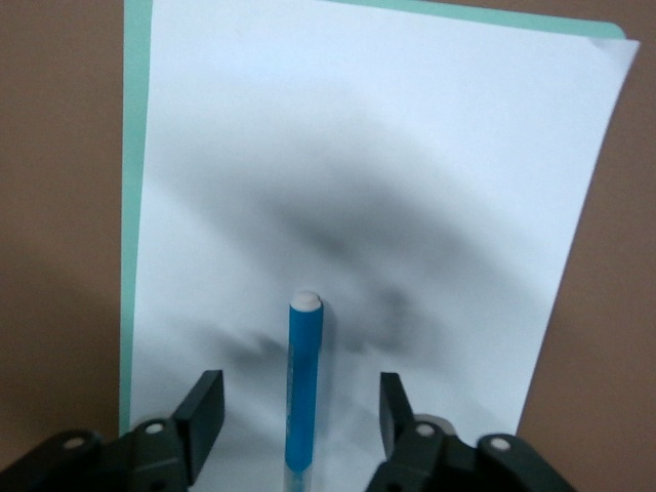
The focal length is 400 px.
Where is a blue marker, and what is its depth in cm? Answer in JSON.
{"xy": [302, 383], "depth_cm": 20.1}
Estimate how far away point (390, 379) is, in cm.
14.6
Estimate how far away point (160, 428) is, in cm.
11.2
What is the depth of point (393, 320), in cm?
20.2
